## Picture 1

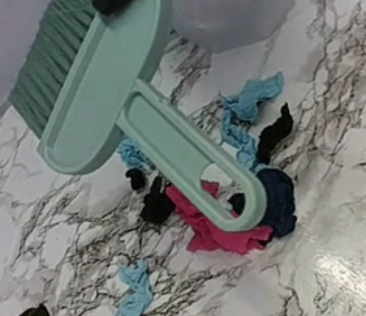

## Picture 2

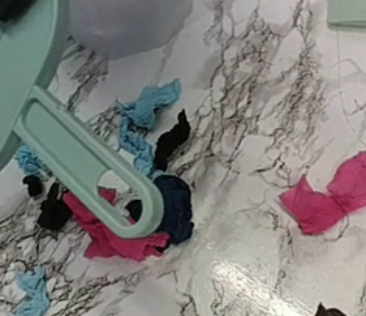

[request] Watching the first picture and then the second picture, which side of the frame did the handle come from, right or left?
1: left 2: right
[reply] 2
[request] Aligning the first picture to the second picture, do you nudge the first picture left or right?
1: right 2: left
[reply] 2
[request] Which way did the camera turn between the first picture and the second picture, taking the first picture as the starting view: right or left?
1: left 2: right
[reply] 2
